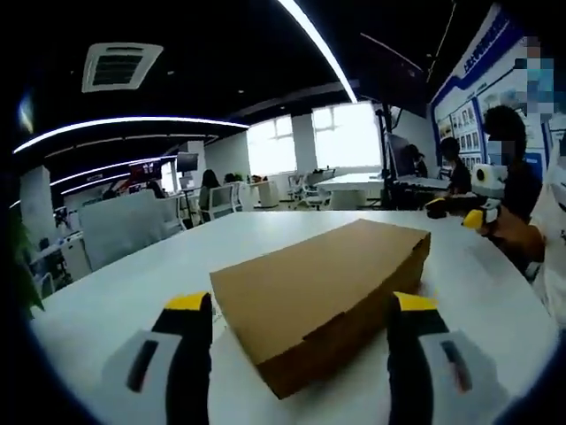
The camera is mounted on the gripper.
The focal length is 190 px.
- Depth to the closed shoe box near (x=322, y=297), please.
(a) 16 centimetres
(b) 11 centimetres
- (a)
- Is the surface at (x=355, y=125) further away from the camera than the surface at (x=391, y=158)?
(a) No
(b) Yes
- (b)
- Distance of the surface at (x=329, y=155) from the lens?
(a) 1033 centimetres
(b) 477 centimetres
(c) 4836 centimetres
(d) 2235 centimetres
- (b)
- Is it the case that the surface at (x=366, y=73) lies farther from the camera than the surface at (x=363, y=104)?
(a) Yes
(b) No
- (b)
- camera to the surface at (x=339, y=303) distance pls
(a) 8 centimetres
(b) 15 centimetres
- (b)
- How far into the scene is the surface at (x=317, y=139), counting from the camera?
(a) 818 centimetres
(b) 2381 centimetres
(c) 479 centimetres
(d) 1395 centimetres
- (c)
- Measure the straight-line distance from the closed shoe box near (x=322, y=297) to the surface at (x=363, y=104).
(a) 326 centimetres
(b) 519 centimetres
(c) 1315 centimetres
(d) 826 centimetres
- (b)
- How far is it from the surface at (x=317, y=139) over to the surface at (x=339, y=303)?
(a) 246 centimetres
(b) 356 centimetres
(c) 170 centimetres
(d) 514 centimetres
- (d)
